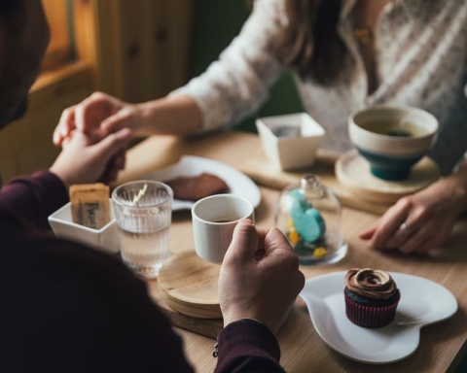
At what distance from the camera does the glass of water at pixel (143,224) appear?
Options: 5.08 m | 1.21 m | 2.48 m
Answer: 1.21 m
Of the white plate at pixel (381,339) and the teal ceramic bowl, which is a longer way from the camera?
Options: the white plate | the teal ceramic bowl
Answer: the teal ceramic bowl
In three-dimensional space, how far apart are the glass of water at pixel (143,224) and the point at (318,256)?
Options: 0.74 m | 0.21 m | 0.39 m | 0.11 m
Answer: 0.21 m
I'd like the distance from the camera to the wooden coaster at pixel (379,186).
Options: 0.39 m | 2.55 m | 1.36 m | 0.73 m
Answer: 1.36 m
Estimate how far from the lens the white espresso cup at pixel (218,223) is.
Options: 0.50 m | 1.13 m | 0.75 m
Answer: 1.13 m
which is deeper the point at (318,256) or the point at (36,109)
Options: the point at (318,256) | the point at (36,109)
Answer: the point at (36,109)
